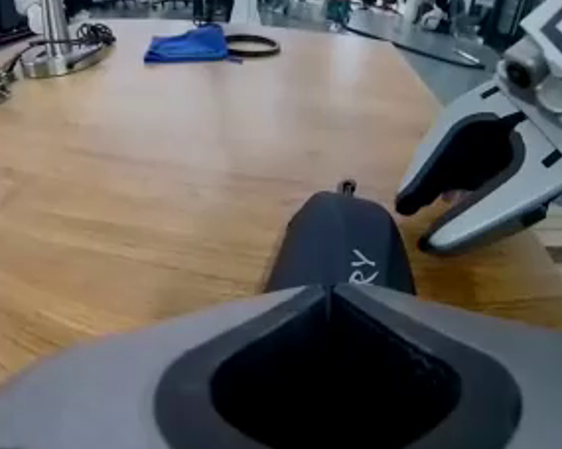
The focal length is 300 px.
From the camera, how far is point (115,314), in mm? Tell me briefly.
Seen from the camera, point (115,314) lies at a depth of 166 millimetres.

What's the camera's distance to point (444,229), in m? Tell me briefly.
Looking through the camera, point (444,229) is about 0.163 metres away.

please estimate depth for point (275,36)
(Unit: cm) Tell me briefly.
Point (275,36) is at a depth of 63.5 centimetres.

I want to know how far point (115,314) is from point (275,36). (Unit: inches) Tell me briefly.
The vector from point (115,314) to point (275,36) has a length of 27.4 inches.

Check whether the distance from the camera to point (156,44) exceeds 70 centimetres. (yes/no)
no

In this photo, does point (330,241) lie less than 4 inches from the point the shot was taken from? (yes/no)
no

